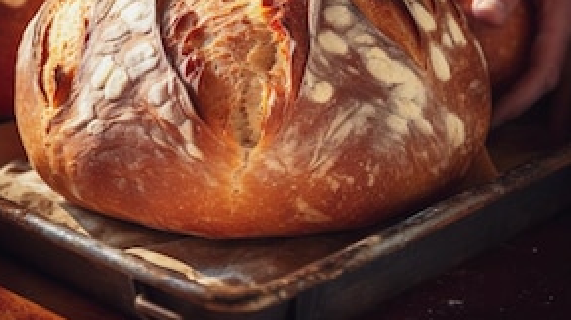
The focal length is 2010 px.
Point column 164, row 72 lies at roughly 1083 mm from the camera.
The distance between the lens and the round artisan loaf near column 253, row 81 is 1088 mm.
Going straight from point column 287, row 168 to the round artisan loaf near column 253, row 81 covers 51 mm.
